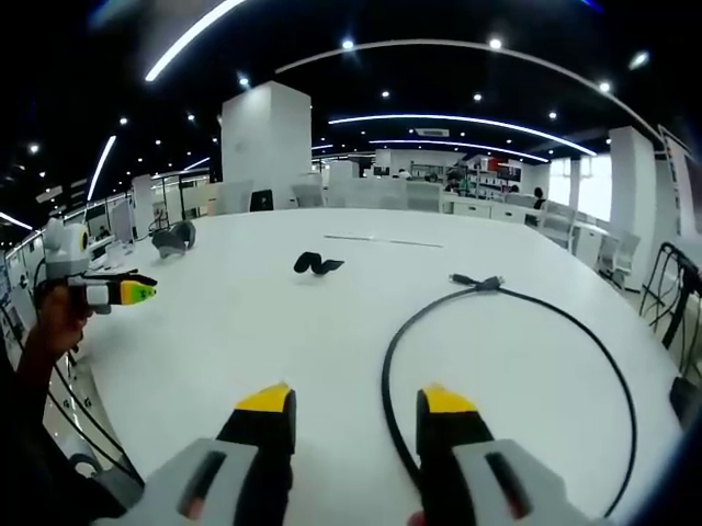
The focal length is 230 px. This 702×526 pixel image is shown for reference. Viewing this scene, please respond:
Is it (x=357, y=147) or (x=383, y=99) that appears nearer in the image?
(x=383, y=99)

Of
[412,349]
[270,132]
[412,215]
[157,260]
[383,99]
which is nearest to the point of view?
[412,349]

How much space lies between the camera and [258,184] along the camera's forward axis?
2742mm

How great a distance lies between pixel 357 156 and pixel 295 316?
20.591ft

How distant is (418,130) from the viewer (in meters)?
5.07

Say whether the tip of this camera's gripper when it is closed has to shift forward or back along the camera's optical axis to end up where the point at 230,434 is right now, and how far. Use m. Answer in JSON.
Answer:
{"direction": "back", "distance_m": 0.065}

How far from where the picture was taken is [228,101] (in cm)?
226.5

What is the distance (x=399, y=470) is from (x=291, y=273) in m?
0.33

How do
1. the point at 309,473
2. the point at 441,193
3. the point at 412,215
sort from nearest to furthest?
the point at 309,473 < the point at 412,215 < the point at 441,193

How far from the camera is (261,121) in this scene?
7.658 feet

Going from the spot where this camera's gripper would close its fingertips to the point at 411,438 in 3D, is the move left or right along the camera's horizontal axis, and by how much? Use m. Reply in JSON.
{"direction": "right", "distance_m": 0.025}

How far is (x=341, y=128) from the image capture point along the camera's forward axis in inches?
204.97

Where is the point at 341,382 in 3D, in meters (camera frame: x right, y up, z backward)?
(-0.009, -0.079, -0.163)

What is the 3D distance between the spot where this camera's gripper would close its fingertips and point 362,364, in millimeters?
56

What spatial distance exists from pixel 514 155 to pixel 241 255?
7.40 meters

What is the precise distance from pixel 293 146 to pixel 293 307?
3.36 m

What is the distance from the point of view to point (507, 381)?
0.14m

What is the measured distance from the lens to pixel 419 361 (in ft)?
0.59

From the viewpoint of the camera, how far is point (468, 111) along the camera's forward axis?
136.09 inches

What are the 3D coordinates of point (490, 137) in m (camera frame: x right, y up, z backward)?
(3.807, 3.930, -4.682)

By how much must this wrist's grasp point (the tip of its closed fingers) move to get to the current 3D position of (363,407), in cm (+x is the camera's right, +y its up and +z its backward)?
(-0.4, -3.3, -1.4)

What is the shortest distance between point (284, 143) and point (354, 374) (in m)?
3.34

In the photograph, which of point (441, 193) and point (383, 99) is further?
point (383, 99)

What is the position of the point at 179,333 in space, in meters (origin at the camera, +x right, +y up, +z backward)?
(-0.206, -0.065, -0.210)

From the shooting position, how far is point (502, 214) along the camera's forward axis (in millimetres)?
1967

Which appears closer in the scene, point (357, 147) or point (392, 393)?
point (392, 393)

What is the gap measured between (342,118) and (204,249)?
5.26 metres
